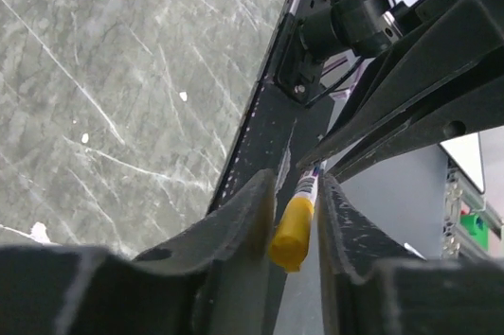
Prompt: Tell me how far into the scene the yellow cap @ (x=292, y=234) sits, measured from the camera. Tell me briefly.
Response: The camera is separated from the yellow cap @ (x=292, y=234) by 5.0 inches.

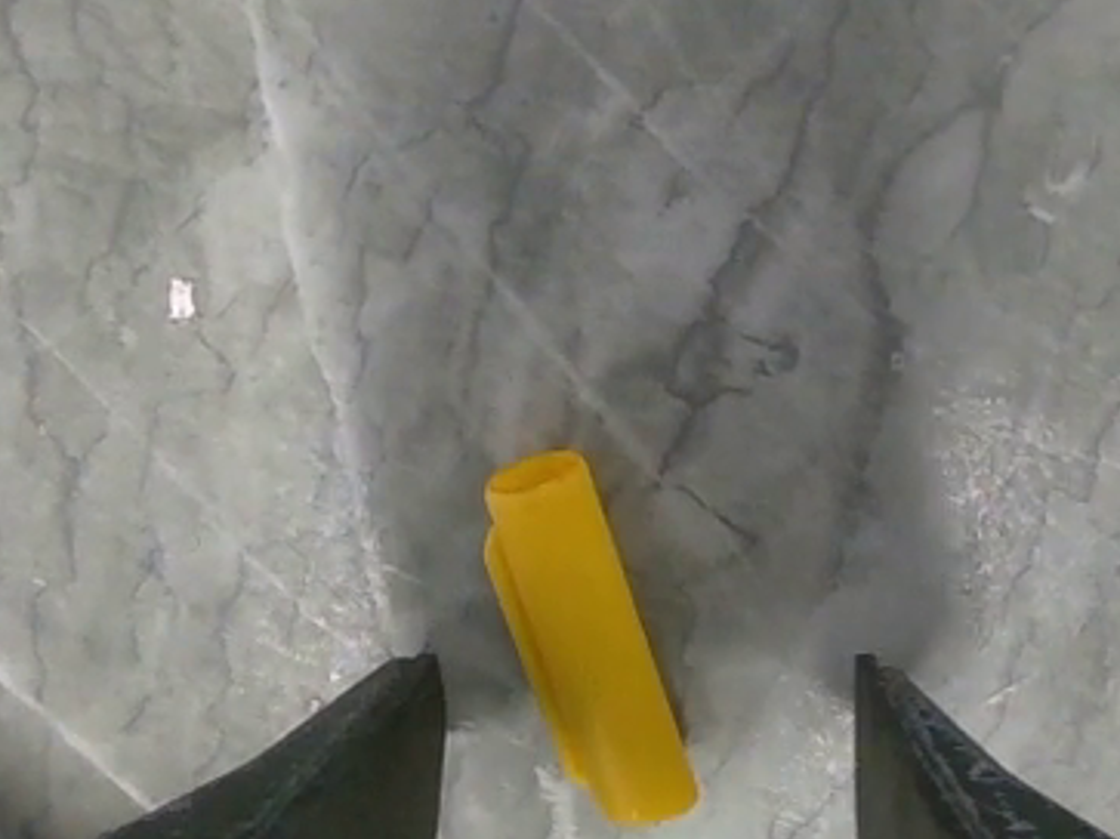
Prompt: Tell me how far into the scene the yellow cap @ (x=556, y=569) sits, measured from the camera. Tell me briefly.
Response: The camera is separated from the yellow cap @ (x=556, y=569) by 5.4 inches.

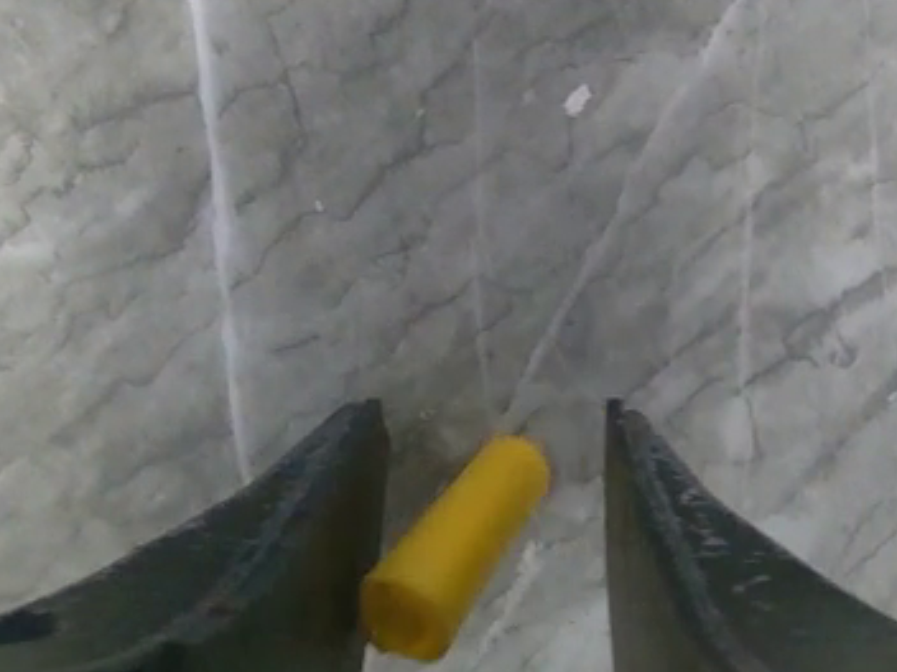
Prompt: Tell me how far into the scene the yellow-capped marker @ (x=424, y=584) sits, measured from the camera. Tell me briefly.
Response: The camera is separated from the yellow-capped marker @ (x=424, y=584) by 5.0 inches.

